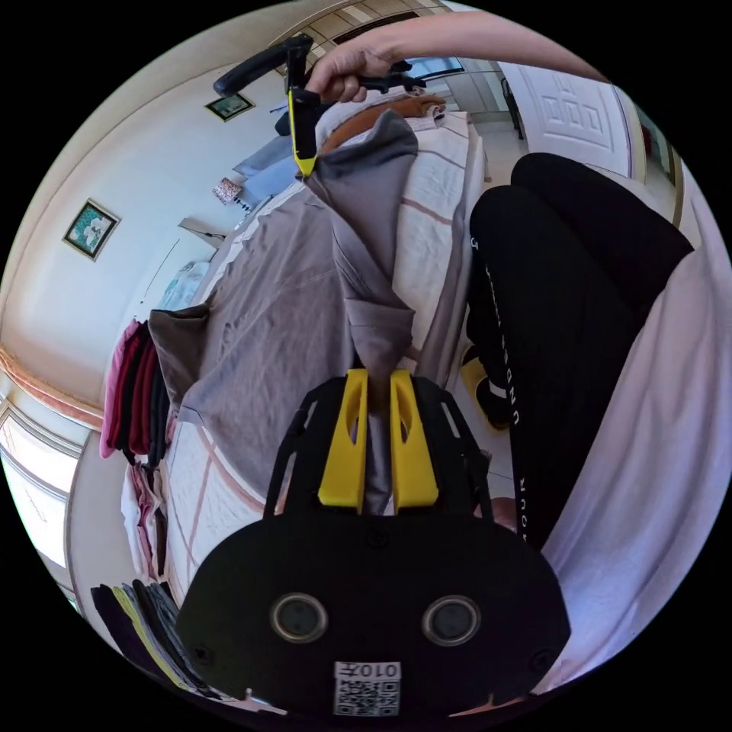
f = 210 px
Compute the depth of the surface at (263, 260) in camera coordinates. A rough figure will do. 0.35 m
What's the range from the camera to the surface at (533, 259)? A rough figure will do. 0.17 m
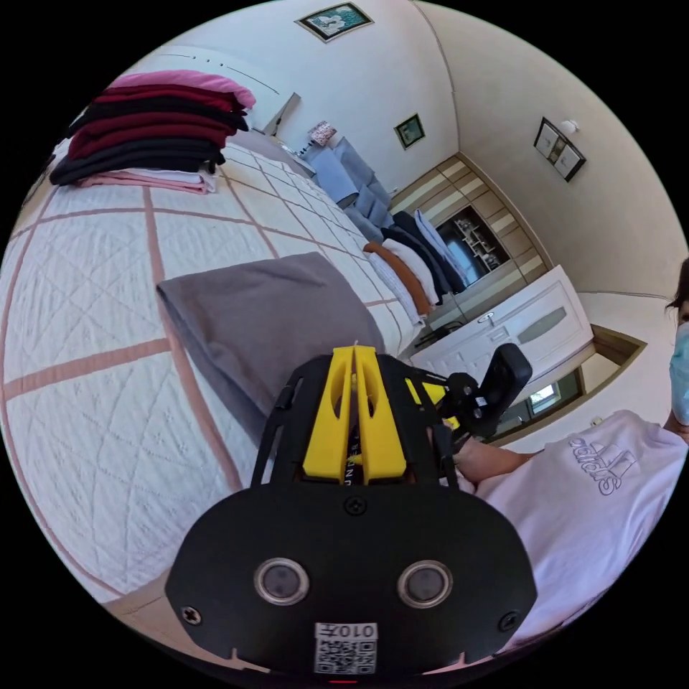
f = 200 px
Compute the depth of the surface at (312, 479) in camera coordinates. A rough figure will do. 0.06 m
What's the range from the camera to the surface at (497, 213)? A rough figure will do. 2.74 m
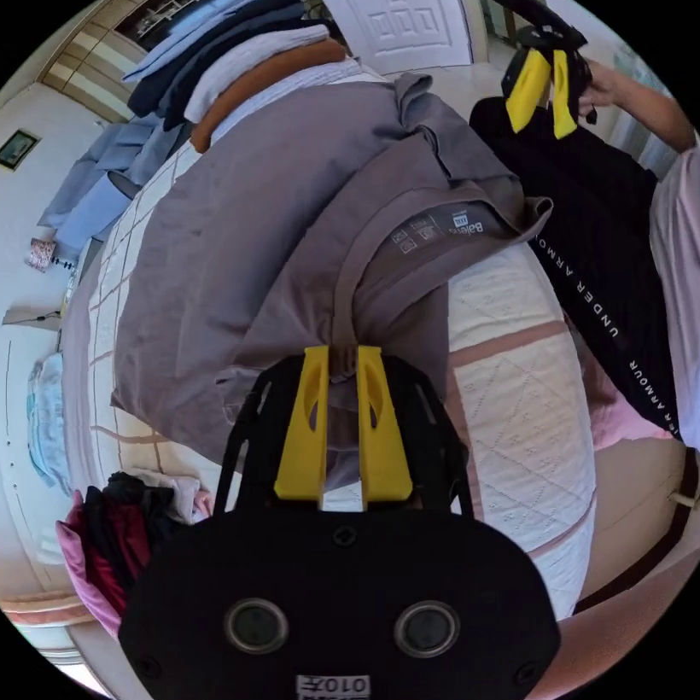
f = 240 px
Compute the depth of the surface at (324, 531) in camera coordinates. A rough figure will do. 0.05 m
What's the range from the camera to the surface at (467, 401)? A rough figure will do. 0.17 m
